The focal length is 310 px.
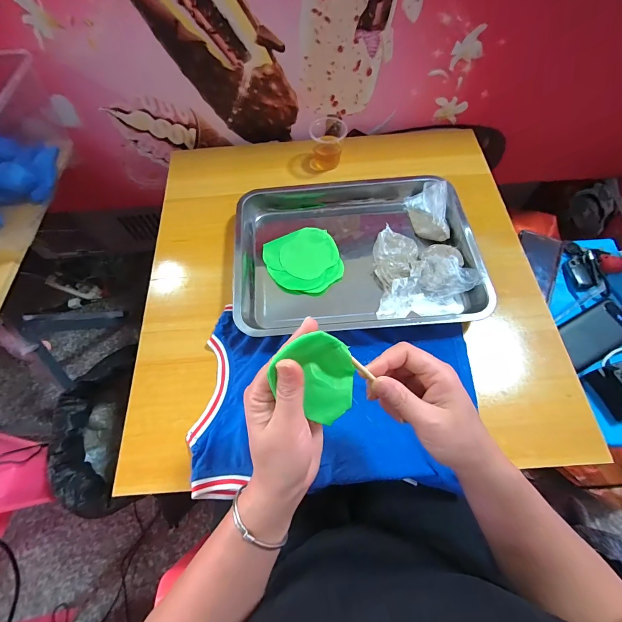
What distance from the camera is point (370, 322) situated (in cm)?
45.3

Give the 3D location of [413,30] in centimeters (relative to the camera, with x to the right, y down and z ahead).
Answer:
(17.6, -48.3, 53.8)

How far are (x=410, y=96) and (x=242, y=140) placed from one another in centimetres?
35.7

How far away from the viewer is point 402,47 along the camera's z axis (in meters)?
0.558

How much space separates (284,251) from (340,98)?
351 millimetres

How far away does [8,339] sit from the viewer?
64.0 centimetres

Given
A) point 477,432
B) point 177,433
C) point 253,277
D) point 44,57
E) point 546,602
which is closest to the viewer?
point 477,432

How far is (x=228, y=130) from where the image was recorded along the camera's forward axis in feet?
2.160

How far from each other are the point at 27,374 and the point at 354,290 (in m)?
1.124

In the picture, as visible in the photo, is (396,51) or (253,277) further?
(396,51)

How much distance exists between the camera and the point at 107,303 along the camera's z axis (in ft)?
3.642

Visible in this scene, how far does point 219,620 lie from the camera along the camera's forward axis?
0.784ft

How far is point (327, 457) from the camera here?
388 millimetres

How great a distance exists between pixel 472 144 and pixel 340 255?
398mm

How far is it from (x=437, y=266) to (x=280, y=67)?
45.9 cm

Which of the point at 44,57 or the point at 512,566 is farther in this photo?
the point at 44,57

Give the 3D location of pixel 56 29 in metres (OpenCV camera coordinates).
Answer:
(-0.407, -0.449, 0.499)

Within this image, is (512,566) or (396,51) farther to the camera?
(396,51)

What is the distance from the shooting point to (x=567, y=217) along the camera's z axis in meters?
1.078

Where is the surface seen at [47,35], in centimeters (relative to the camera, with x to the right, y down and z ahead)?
(-43.9, -45.8, 52.1)

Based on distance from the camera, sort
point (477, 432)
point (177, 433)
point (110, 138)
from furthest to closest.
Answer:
point (110, 138) → point (177, 433) → point (477, 432)

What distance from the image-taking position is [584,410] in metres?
0.414

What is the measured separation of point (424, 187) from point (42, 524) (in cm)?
123.8
